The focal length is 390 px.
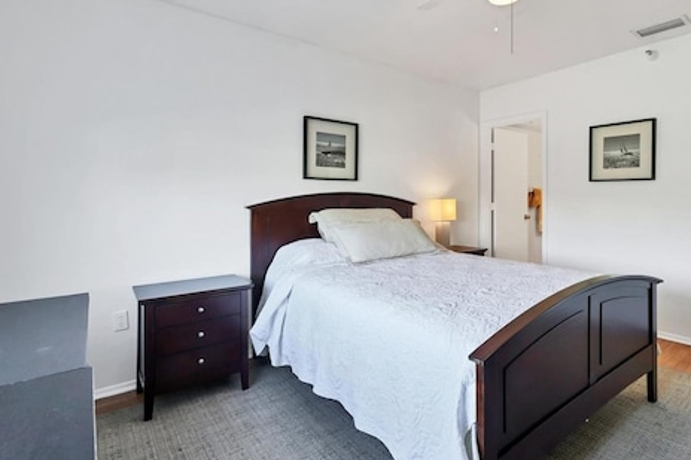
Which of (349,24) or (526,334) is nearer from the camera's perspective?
(526,334)

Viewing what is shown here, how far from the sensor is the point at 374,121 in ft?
11.9

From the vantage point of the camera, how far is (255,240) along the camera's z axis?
9.88 ft

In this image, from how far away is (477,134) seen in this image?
14.5ft

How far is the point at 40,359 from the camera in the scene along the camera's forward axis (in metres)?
1.18

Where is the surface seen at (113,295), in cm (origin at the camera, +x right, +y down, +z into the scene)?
(-138, 39, 261)

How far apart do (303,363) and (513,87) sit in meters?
3.58

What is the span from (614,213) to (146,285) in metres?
3.76

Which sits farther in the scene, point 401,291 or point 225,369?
point 225,369

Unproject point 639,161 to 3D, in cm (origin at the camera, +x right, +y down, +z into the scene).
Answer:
(254, -59, 310)

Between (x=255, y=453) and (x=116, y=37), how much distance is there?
98.4 inches

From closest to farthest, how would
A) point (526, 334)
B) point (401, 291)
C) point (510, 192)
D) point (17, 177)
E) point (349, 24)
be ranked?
point (526, 334), point (401, 291), point (17, 177), point (349, 24), point (510, 192)

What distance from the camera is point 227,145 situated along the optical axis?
2903 millimetres

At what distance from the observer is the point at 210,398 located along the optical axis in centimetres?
254

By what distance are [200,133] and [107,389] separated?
170 centimetres

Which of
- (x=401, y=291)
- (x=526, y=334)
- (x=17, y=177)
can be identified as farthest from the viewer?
(x=17, y=177)

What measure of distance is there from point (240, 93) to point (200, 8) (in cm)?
58

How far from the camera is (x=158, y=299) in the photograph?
2.31 meters

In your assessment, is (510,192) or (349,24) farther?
(510,192)

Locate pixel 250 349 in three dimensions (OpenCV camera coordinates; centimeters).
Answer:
(-65, 84, 295)

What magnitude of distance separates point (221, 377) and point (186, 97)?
1.82 metres

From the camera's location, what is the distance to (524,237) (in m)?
4.87

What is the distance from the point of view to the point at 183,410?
2423 mm
